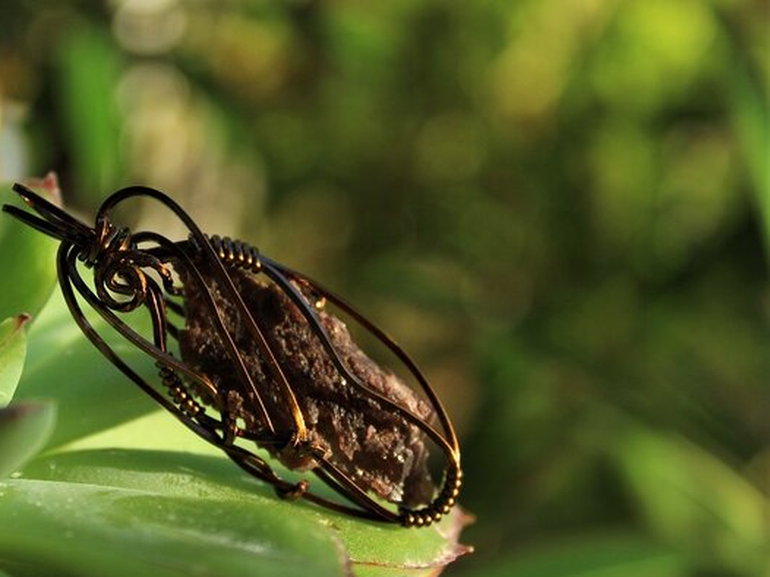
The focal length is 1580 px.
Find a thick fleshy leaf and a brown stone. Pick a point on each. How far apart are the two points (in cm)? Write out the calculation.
Thick fleshy leaf: pixel (239, 486), depth ≈ 14.2 cm
Brown stone: pixel (312, 385), depth ≈ 13.9 cm
Offset across the image ≈ 1.1 cm
Depth offset = 14.2 - 13.9 = 0.3 cm
Total distance = sqrt(offset across the image^2 + depth offset^2) = sqrt(1.1^2 + 0.3^2) = 1.1 cm
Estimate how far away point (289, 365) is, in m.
0.14
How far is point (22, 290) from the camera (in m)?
0.14
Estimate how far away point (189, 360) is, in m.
0.14
